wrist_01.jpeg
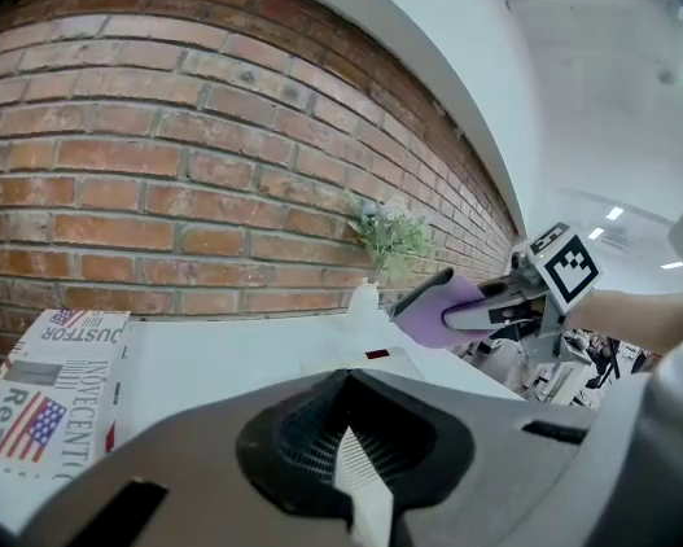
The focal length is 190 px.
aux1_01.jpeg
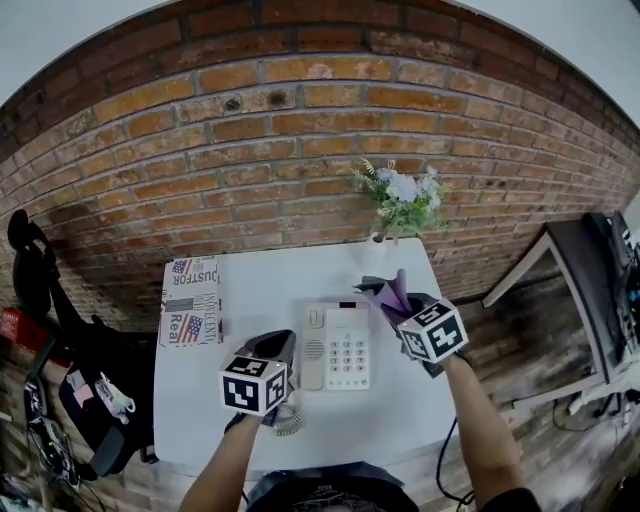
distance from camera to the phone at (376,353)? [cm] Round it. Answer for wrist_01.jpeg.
26 centimetres
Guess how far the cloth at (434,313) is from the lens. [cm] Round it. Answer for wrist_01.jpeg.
24 centimetres
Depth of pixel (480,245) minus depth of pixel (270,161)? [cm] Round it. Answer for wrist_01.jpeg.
73 centimetres
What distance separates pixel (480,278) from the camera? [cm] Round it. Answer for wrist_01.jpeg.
124 centimetres
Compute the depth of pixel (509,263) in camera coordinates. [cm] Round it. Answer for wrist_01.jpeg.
183 centimetres
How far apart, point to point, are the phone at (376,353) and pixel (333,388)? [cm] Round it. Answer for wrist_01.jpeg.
19 centimetres
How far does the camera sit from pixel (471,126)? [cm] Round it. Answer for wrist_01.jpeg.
50 centimetres
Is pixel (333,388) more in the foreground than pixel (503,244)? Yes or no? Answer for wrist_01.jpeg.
Yes
